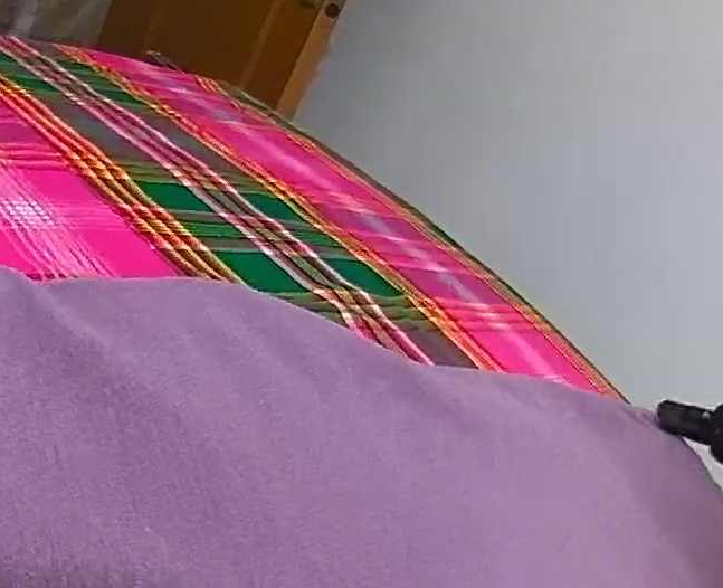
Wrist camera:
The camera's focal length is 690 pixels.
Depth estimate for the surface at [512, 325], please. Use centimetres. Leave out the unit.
45.9
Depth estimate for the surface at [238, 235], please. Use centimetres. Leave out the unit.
34.7
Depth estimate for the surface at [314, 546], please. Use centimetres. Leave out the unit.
15.8
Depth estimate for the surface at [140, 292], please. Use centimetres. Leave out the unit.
20.2
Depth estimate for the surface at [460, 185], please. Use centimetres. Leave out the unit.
125.2
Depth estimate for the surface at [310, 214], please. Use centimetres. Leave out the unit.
44.1
